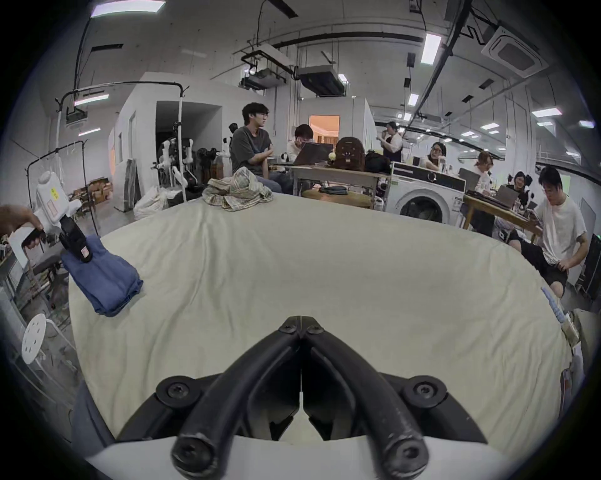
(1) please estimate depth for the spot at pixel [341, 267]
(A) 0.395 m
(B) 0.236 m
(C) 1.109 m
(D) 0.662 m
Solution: (A)
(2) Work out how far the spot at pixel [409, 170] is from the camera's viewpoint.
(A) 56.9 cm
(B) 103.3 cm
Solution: (B)
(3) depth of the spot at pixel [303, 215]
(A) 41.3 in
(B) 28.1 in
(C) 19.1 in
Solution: (B)
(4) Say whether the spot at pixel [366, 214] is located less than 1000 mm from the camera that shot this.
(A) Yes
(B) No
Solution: (A)
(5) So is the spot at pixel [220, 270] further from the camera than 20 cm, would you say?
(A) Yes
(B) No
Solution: (A)
